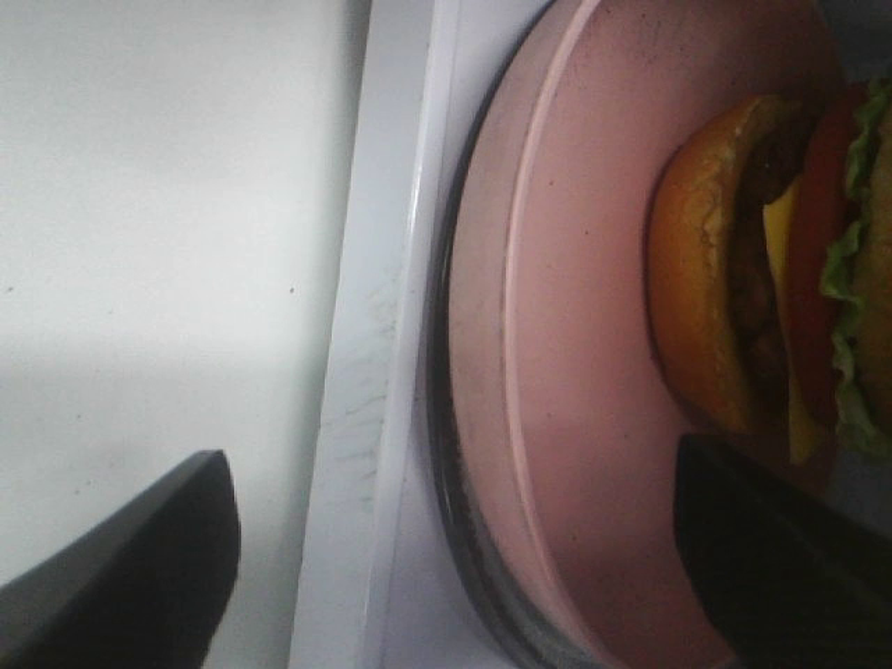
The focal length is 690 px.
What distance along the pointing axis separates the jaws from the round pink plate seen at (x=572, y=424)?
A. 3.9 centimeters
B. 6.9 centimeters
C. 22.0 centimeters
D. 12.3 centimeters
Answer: B
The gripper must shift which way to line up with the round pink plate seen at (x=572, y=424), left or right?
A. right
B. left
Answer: A
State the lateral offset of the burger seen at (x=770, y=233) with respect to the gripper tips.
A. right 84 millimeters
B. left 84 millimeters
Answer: A
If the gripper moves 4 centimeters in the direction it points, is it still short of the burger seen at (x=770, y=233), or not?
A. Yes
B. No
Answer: A
